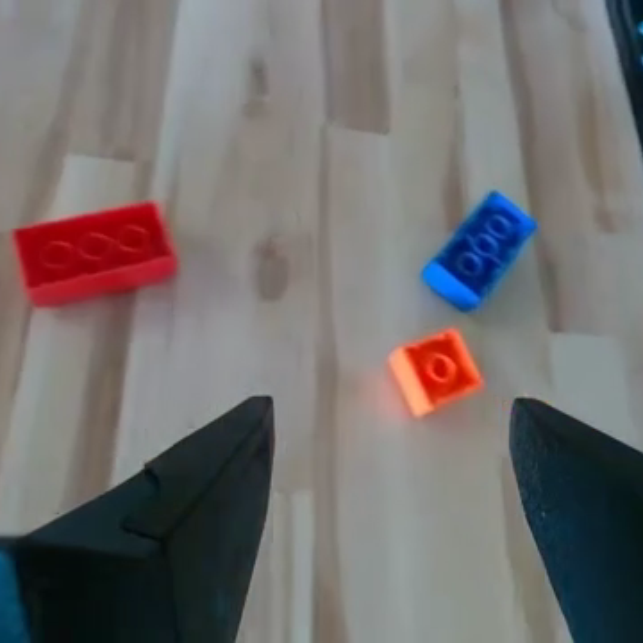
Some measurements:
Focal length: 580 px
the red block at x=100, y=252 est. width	37 millimeters
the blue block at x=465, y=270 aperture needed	34 millimeters
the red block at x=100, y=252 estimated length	64 millimeters
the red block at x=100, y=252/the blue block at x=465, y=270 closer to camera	The red block
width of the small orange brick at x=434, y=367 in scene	37 millimeters
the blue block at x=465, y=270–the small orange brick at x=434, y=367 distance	57 millimeters
